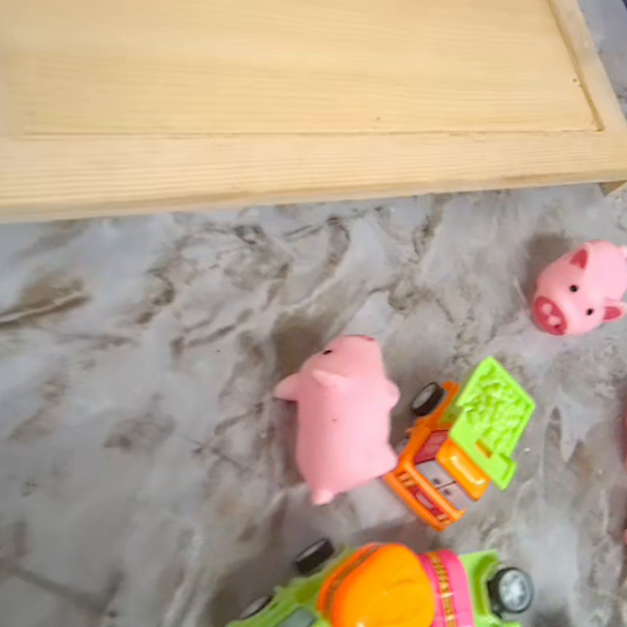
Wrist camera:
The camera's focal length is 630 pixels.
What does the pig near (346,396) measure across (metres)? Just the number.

0.033

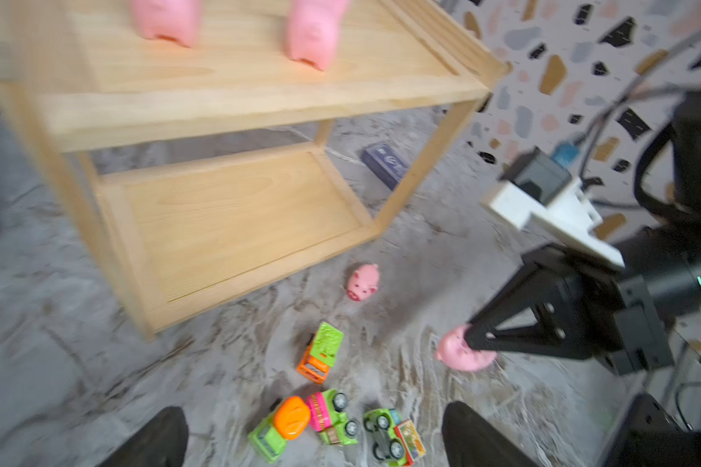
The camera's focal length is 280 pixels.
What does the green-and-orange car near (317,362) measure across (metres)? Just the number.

0.030

